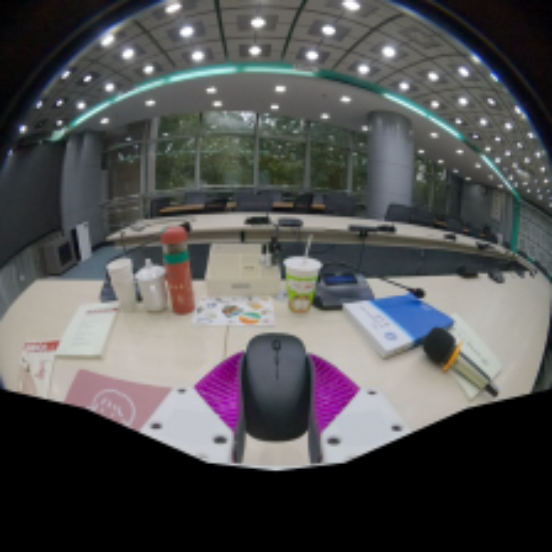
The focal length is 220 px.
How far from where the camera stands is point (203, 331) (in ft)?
1.554

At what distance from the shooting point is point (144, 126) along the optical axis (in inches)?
133.95

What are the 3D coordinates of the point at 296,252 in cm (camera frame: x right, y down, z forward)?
(25.9, -28.7, 270.5)

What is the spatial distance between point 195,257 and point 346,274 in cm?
206.5

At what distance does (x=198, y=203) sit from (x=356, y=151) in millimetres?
4339

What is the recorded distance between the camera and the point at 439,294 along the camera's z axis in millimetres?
673

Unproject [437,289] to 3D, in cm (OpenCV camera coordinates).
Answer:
(67.5, 6.0, 71.4)

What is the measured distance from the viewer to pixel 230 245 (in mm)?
721

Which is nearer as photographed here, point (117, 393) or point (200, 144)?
point (117, 393)

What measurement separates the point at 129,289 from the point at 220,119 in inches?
202.13

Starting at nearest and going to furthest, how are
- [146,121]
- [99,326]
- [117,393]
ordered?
[117,393], [99,326], [146,121]

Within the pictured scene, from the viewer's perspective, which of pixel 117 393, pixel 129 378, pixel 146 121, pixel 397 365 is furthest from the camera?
pixel 146 121

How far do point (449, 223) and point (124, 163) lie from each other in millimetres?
7066

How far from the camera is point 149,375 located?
32.7cm

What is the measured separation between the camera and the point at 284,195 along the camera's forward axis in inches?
203.14

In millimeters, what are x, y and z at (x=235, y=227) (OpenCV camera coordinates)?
(-315, -364, 1611)

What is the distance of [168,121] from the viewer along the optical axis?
361.3 cm

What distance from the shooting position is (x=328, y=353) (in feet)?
1.384

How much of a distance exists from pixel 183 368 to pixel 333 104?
4834mm

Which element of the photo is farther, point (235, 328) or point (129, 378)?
point (235, 328)

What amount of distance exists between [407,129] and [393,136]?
48.7cm

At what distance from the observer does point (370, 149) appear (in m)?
3.515

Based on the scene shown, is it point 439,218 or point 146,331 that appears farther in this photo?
point 439,218
